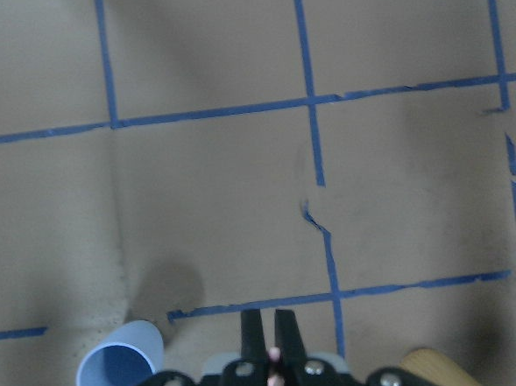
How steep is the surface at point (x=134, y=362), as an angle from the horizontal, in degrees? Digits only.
72

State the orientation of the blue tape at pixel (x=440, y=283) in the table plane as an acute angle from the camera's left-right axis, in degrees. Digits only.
7

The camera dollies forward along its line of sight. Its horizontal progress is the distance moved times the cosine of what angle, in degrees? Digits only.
87

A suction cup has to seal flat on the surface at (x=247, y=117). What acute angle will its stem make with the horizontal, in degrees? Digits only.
90

